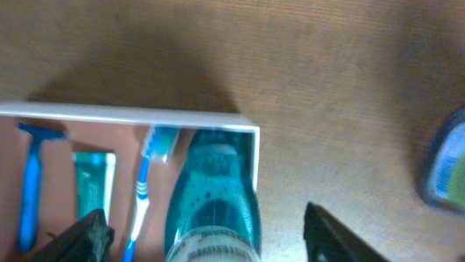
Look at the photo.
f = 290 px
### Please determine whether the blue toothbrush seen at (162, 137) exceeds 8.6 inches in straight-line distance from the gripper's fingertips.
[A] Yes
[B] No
[B]

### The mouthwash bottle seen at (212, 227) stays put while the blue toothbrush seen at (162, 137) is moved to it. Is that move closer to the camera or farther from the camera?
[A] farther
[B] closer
[B]

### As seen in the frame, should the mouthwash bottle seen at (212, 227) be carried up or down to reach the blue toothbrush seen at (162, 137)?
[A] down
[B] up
[B]

